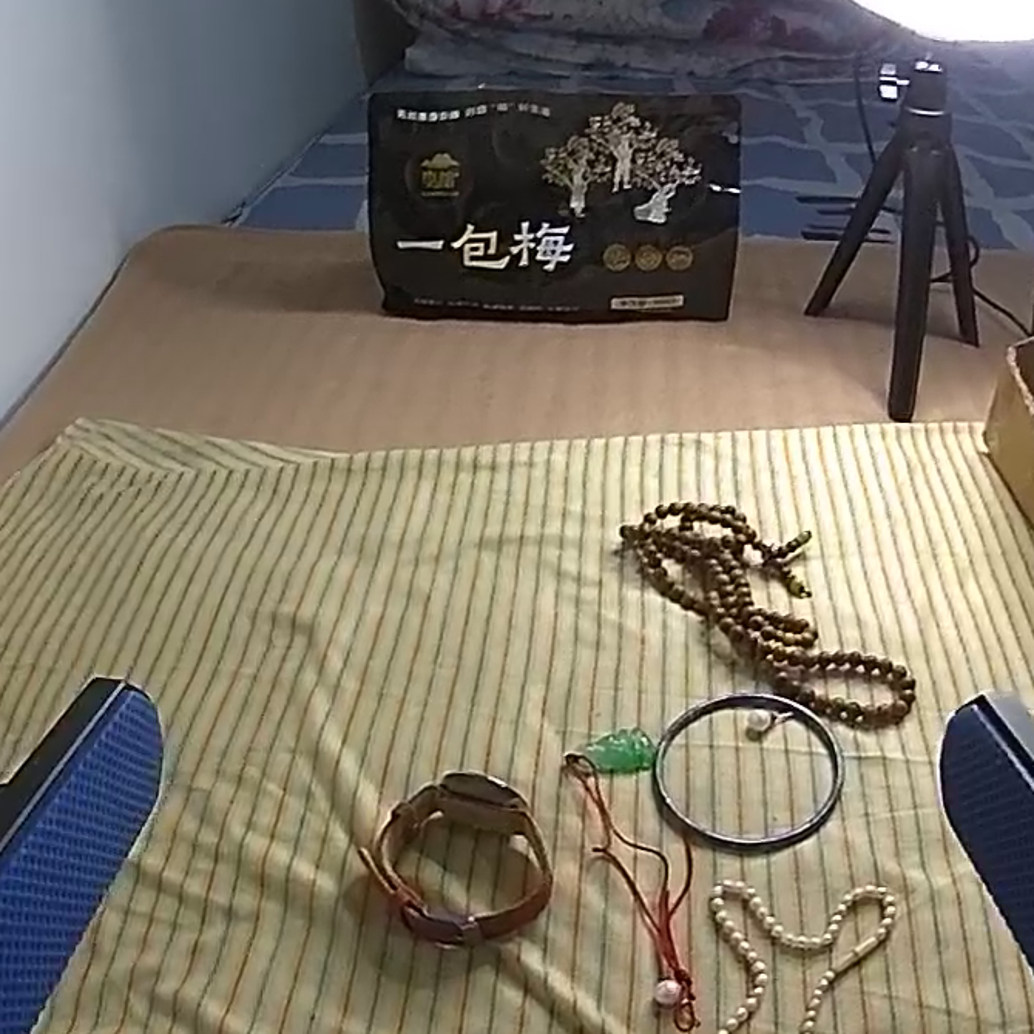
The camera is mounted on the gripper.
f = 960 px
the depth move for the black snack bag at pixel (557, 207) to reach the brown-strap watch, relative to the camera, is closer
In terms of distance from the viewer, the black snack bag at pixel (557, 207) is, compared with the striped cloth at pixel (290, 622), farther.
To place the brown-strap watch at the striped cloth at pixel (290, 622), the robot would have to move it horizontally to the left in the image.
